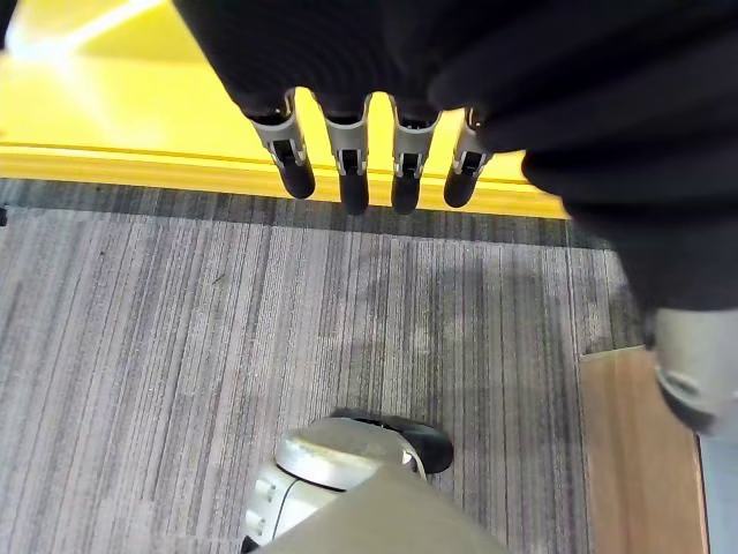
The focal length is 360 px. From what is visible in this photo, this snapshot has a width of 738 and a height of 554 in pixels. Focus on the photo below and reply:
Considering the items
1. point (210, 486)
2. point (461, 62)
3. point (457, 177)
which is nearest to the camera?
point (461, 62)

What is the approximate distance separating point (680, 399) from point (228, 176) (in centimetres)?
42.1

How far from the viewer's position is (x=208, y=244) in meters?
0.598

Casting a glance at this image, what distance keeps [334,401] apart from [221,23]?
509mm

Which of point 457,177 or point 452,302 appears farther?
point 452,302

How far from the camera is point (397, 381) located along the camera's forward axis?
0.539m

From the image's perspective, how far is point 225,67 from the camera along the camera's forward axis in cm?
7.7

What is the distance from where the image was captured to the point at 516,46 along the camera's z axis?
6.4 cm

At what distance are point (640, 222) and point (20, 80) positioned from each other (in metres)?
0.664

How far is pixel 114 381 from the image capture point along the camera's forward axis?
544 mm

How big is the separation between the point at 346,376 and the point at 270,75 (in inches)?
19.39

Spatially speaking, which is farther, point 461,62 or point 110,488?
point 110,488

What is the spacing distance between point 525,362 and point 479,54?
537mm

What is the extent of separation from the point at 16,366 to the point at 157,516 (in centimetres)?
32.1

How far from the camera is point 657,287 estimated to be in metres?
0.091

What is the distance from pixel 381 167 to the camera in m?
0.391

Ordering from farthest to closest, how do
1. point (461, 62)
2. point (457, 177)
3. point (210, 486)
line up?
point (210, 486) > point (457, 177) > point (461, 62)

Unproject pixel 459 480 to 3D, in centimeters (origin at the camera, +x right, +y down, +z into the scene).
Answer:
(11.5, 25.6, 50.5)

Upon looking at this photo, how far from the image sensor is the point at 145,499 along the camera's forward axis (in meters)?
0.503

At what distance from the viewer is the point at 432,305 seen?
56.9 cm

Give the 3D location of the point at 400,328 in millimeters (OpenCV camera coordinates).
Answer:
(37, 48, 560)

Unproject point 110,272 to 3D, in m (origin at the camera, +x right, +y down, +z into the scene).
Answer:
(-0.433, -0.040, 0.586)
